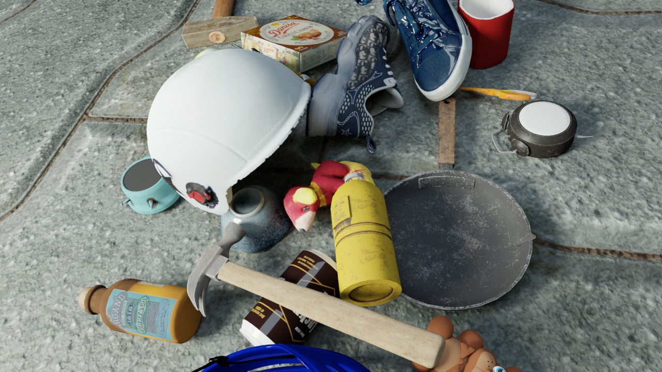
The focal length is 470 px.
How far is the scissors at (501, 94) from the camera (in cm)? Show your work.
Opposite edges: (458, 89), (536, 96)
True size parallel to the image plane: about 12.5 cm
Apparent size = sqrt((536 - 458)^2 + (96 - 89)^2) = 78 px
Distance from the camera = focal length * true size / apparent size = 470 * 12.5 / 78 = 75.3 cm
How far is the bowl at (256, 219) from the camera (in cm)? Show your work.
Opposite edges: (220, 225), (292, 226)
True size parallel to the image plane: about 10.2 cm
Apparent size = sqrt((292 - 220)^2 + (226 - 225)^2) = 72 px
Distance from the camera = focal length * true size / apparent size = 470 * 10.2 / 72 = 66.6 cm
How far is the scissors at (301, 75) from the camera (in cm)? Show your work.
Opposite edges: (233, 42), (314, 85)
True size parallel to the image plane: about 14.7 cm
Apparent size = sqrt((314 - 233)^2 + (85 - 42)^2) = 92 px
Distance from the camera = focal length * true size / apparent size = 470 * 14.7 / 92 = 75.1 cm
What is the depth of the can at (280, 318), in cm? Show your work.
Opposite edges: (330, 257), (253, 346)
True size parallel to the image plane: about 14.0 cm
Apparent size = sqrt((330 - 253)^2 + (346 - 257)^2) = 118 px
Distance from the camera = focal length * true size / apparent size = 470 * 14.0 / 118 = 55.8 cm
